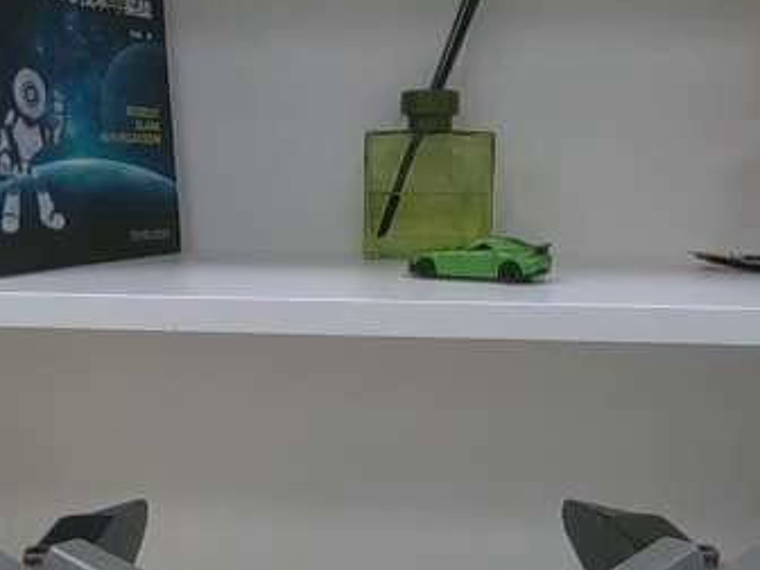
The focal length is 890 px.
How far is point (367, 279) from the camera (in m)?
0.512
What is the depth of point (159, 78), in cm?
63.4
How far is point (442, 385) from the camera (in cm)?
67.3
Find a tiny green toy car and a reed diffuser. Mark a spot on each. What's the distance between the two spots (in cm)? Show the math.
Tiny green toy car: at (496, 256), depth ~ 48.7 cm
Reed diffuser: at (430, 170), depth ~ 61.1 cm
Gap in the image plane ~ 6.9 cm
Depth gap = 61.1 - 48.7 = 12.4 cm
Straight-line distance = sqrt(gap in the image plane**2 + depth gap**2) = sqrt(6.9**2 + 12.4**2) = 14.2 cm
